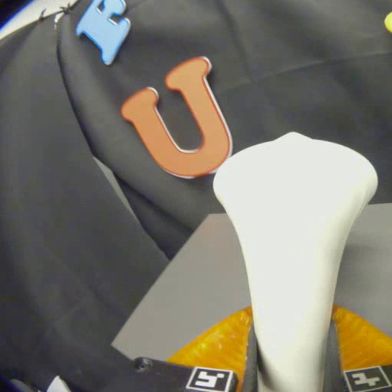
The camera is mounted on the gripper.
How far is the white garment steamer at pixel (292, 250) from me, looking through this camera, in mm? 109mm from the camera.
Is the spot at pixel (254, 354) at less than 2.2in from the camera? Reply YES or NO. NO
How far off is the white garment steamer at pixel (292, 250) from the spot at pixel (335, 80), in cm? Estimated: 37.8cm.
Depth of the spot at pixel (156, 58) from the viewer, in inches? 19.3in or so.
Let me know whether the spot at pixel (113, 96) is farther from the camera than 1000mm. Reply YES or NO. NO
